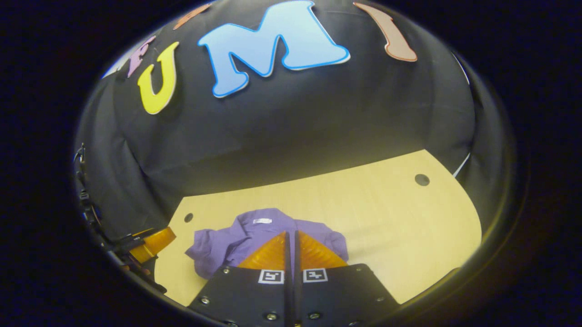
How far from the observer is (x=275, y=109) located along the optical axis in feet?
1.07

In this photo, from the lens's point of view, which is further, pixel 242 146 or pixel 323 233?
pixel 242 146

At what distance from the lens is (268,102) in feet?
1.03

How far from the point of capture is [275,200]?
44.1 cm

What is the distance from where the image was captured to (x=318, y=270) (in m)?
0.07

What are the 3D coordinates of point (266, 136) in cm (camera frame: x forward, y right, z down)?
(38.5, -5.6, -12.4)

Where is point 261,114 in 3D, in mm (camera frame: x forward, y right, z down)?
(338, -64, -178)

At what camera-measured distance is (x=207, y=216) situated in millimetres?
473

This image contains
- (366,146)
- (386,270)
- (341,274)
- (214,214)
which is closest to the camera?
(341,274)

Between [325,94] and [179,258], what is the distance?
0.69 metres

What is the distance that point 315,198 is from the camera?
1.312 feet

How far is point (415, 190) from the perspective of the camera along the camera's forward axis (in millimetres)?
295

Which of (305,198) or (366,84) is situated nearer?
(366,84)

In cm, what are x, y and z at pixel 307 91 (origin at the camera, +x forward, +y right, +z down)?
(28.7, 4.6, -22.0)

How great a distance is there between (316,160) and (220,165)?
320mm

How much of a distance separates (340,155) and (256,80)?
0.32 m

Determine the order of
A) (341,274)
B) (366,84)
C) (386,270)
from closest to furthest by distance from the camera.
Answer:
(341,274) → (386,270) → (366,84)

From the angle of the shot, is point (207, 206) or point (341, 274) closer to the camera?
point (341, 274)

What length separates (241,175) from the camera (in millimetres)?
502

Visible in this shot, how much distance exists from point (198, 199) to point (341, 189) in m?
0.59

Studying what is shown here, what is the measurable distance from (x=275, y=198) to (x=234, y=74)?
0.41 meters

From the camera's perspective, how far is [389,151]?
393mm

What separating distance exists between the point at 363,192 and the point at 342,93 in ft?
0.94
